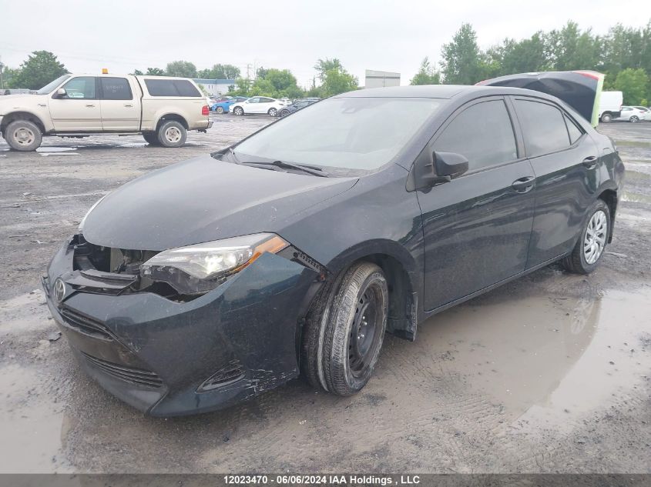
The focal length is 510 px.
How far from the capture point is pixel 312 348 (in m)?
2.50

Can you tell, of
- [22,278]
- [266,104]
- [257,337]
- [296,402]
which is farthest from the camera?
[266,104]

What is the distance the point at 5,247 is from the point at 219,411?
3.70 m

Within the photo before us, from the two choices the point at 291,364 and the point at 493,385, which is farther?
the point at 493,385

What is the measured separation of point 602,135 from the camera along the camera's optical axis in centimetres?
476

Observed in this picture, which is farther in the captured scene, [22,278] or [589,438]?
[22,278]

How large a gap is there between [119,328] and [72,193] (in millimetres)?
6401

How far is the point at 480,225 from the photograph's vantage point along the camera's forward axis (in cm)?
323

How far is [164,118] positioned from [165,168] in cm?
1161

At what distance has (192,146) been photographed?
15102 mm

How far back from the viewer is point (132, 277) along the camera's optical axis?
2.26 metres

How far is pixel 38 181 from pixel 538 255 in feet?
26.5

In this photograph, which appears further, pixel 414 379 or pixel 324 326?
pixel 414 379

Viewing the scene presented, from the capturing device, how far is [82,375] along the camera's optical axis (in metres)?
2.86

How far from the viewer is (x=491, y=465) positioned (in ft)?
7.36

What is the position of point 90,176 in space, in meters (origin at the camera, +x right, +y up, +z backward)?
(-4.28, 1.22, -9.25)

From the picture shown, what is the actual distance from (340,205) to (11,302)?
2787mm

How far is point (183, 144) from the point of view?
15.1m

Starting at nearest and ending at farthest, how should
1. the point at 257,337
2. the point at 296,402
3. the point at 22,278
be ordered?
the point at 257,337
the point at 296,402
the point at 22,278

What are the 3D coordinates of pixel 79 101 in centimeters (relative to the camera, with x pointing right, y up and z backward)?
(-616, 355, -1273)

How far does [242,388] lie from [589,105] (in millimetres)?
10826

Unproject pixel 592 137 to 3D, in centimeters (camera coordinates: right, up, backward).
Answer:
(237, 95, -453)

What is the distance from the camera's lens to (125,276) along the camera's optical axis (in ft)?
7.50
